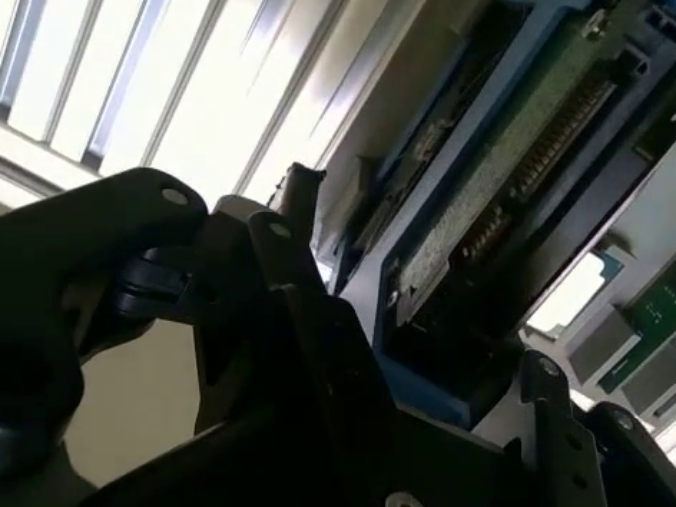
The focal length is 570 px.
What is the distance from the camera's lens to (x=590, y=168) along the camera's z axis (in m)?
0.082

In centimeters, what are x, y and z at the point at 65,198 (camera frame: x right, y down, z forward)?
(-4.4, -0.9, 9.3)

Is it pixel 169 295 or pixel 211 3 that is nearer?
pixel 169 295

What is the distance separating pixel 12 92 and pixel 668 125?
9.77 inches

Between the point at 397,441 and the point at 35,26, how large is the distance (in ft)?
0.745

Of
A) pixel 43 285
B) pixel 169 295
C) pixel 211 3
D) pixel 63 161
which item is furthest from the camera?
pixel 63 161

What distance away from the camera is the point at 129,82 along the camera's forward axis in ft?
0.765

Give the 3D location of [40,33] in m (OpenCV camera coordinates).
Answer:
(-0.116, -0.086, 0.228)

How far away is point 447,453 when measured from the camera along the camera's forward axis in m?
0.086

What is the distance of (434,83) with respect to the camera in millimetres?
214

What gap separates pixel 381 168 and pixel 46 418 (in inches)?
6.82

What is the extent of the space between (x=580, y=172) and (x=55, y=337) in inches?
2.94

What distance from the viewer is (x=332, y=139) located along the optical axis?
9.25 inches

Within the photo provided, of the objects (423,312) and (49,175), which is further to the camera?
(49,175)

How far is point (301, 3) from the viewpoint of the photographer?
0.213m

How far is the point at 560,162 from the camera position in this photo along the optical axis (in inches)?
3.29

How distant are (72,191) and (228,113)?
0.484 feet

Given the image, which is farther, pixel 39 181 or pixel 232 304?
pixel 39 181

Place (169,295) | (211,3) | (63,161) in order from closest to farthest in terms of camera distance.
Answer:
(169,295) → (211,3) → (63,161)

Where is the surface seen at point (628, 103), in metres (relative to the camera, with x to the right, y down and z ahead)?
(0.040, -0.021, 0.076)

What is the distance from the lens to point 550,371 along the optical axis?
0.390 feet

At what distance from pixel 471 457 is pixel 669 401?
0.214m

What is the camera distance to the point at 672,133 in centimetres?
7.6
